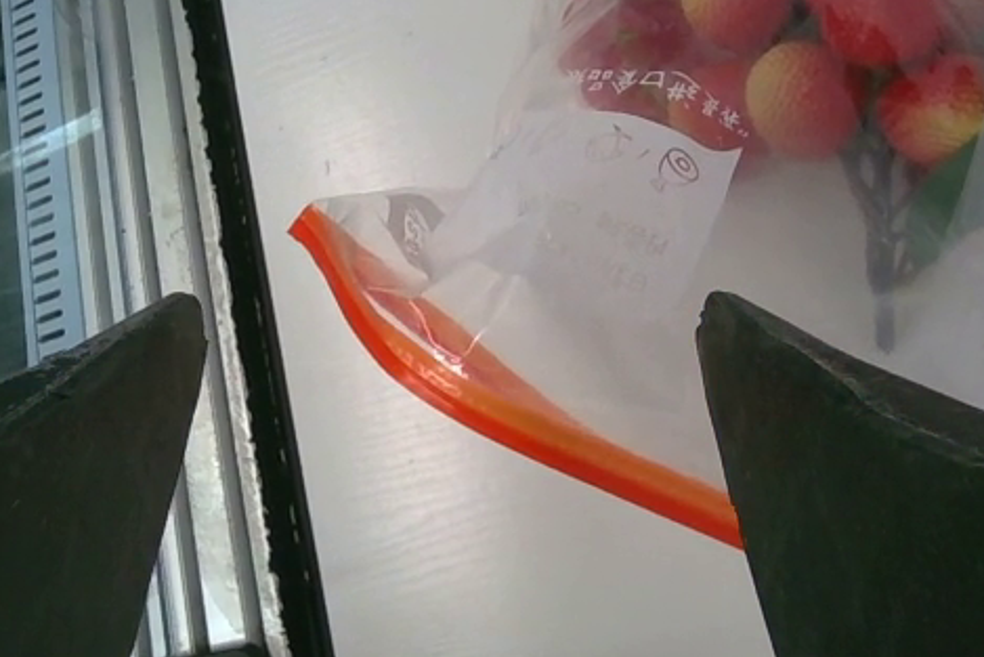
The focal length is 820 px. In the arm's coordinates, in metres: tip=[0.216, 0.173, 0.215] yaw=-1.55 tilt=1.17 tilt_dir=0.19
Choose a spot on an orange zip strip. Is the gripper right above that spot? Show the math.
Orange zip strip: pixel (483, 393)
Going straight down, the gripper lands at: (531, 336)
Offset right in the picture ~ -0.012 m
Offset up in the picture ~ -0.014 m
Picture right, in the arm's axes = (cos(yaw), sin(yaw)) = (cos(-1.55), sin(-1.55)) = (0.021, -1.000)
Picture up, in the arm's axes = (-sin(yaw), cos(yaw)) = (1.000, 0.021)
Move = offset right * picture right + offset up * picture up = -0.012 * (0.021, -1.000) + (-0.014) * (1.000, 0.021) = (-0.014, 0.012) m
Target = tip + move = (0.216, 0.173) + (-0.014, 0.012) = (0.202, 0.185) m
Distance to move = sqrt((-0.014)**2 + 0.012**2) = 0.018 m
Lined up (within 0.02 m)? 0.018 < 0.02, so yes
